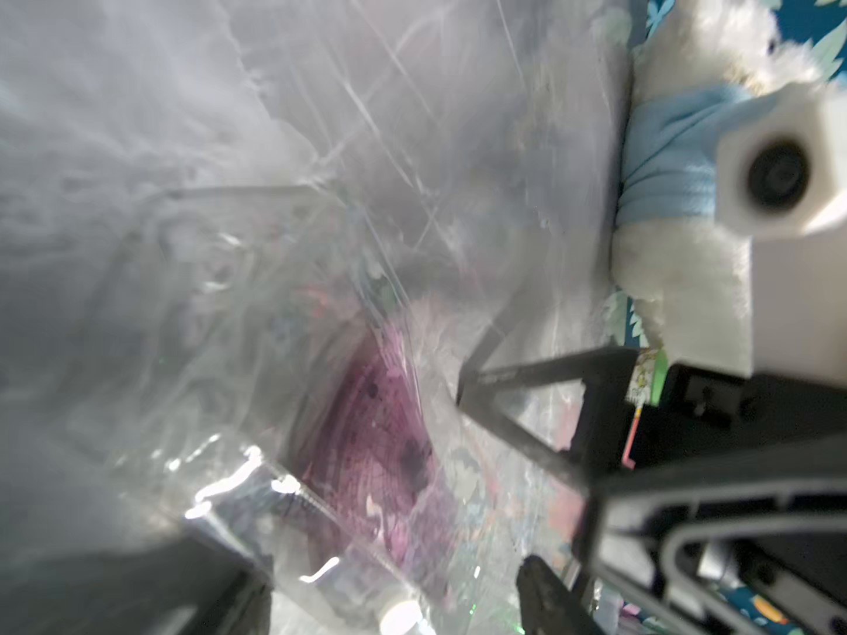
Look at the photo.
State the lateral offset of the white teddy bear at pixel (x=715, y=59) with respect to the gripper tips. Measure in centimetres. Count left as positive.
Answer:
-22.4
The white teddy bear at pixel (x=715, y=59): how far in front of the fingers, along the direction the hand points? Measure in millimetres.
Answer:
275
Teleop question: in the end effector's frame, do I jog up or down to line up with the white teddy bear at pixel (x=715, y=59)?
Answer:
up
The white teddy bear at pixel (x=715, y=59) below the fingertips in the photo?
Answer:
no
